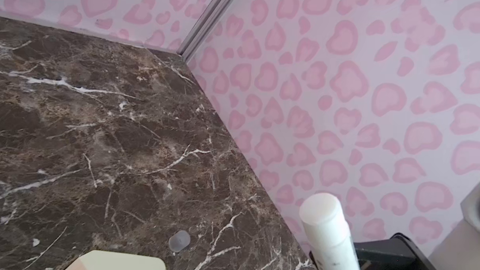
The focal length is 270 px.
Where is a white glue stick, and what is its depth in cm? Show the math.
Position in the image: (323, 220)
Edge pixels: (311, 245), (349, 232)
Span in the image = √((349 − 311)² + (245 − 232)²) = 40 px
Real span ≈ 2.3 cm
Depth = focal length × real span / span in the image = 270 × 2.3 / 40 = 15.5 cm
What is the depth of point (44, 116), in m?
0.39
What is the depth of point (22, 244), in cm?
29.5
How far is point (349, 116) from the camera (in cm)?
65.5
